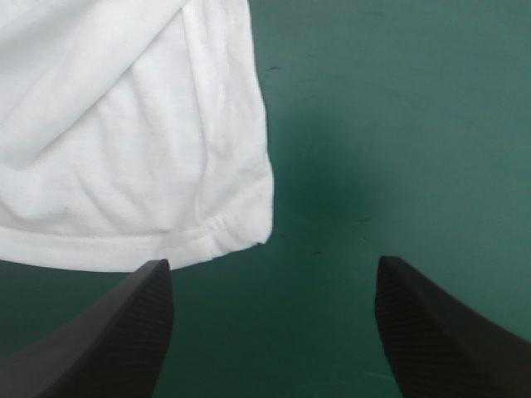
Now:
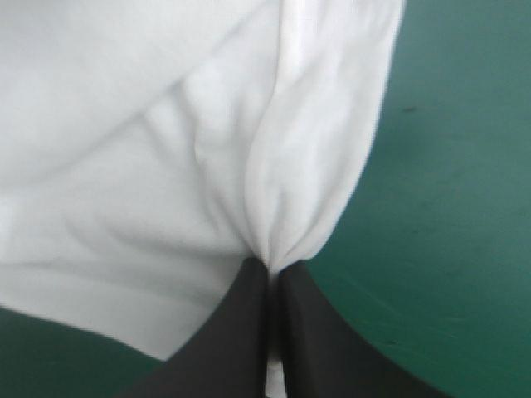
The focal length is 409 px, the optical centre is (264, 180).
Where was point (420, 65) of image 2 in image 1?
[272, 34]
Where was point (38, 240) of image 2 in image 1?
[41, 194]
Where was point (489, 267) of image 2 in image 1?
[364, 176]
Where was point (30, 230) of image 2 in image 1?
[36, 187]
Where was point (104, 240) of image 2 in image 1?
[85, 187]
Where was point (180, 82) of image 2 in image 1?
[130, 68]
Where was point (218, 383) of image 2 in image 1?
on the gripper
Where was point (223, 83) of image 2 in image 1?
[154, 64]
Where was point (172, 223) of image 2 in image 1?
[130, 167]
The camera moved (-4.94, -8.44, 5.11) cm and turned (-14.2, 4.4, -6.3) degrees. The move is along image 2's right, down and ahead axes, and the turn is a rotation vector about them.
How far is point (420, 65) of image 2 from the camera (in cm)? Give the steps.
In image 1: (272, 34)
Lens distortion: small
With the camera's turn undone = (272, 34) rotated by (14.2, -4.4, 6.3) degrees = (264, -94)
Parallax in y = -94 − 65 = -159 px
Pixels from centre = -94 − 180 = -274 px
Depth = (focal length × move down − pixels from centre × move ahead) ÷ parallax = (409 × (-8.44) − (-274) × 5.11) ÷ (-159) = (-3451.96 − (-1400.14)) ÷ (-159) = -2051.82 ÷ (-159) = 12.9 cm
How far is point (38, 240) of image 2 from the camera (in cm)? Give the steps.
In image 1: (41, 194)
Lens distortion: small
With the camera's turn undone = (41, 194) rotated by (14.2, -4.4, 6.3) degrees = (-4, 61)
Parallax in y = 61 − 240 = -179 px
Pixels from centre = 61 − 180 = -119 px
Depth = (focal length × move down − pixels from centre × move ahead) ÷ parallax = (409 × (-8.44) − (-119) × 5.11) ÷ (-179) = (-3451.96 − (-608.09)) ÷ (-179) = -2843.87 ÷ (-179) = 15.9 cm
